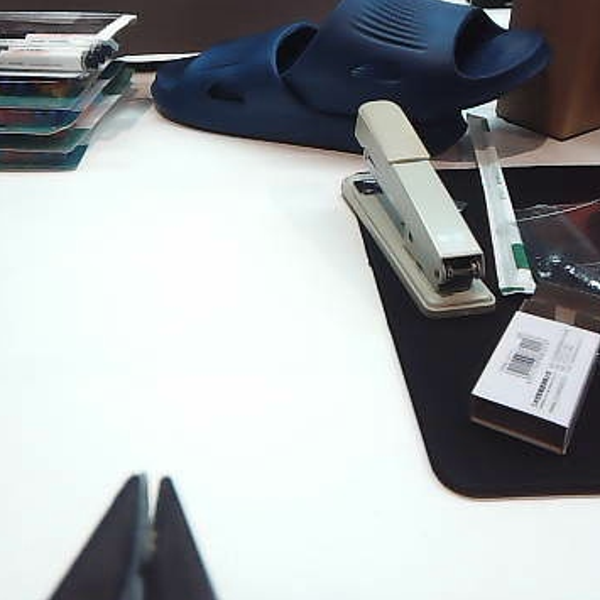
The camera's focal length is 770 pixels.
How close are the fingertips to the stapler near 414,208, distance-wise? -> It measures 33.3 cm.
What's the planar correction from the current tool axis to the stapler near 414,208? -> The gripper should go 10.6 cm right and 13.7 cm down.
